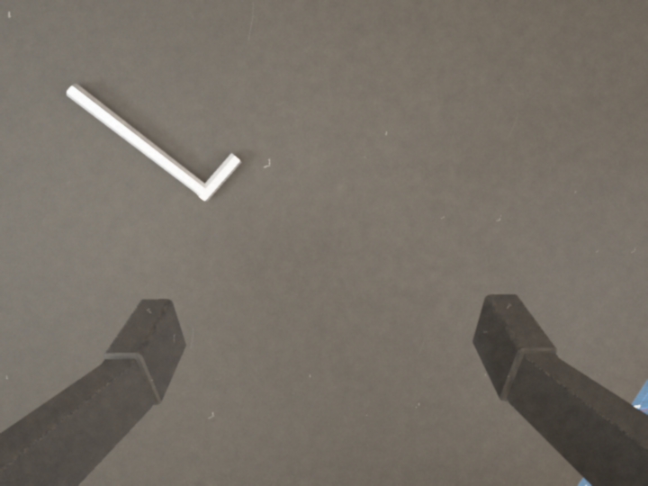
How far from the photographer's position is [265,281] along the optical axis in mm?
194

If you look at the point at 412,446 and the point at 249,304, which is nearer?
the point at 249,304

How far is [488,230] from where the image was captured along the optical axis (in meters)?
0.233

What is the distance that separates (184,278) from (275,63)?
4.44 inches

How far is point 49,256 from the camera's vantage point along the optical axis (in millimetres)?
155

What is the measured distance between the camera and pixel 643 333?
13.79 inches

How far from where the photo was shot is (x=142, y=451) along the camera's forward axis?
210mm

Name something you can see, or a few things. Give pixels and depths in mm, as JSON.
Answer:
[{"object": "hex key", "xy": [151, 148], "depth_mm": 148}]

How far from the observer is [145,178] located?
156mm

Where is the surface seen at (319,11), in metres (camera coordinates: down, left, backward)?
(-0.102, 0.002, -0.154)

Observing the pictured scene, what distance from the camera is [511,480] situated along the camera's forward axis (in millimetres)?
376

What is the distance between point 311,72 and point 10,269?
160mm

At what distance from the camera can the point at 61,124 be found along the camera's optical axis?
13.9cm

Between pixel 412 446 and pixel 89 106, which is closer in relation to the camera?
pixel 89 106

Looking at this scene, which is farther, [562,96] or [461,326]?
[461,326]

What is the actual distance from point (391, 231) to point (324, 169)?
0.191 ft

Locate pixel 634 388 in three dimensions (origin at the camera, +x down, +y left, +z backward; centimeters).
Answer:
(16.2, -34.6, -38.9)

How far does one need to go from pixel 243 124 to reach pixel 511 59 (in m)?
0.151
